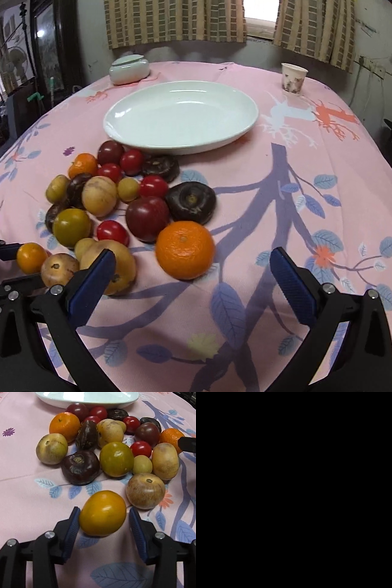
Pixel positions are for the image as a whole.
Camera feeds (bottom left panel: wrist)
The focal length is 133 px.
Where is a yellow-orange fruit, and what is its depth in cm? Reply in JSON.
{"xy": [102, 513], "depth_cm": 9.7}
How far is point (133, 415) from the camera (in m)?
0.261
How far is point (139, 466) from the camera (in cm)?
14.8
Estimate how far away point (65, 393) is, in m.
0.278
